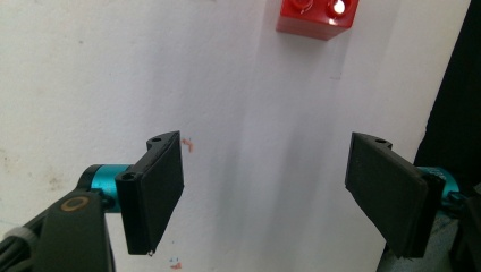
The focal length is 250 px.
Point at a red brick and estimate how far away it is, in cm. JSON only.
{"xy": [318, 17], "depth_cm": 10.8}
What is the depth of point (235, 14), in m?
0.15
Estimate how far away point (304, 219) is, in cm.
16.7
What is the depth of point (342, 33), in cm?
14.3
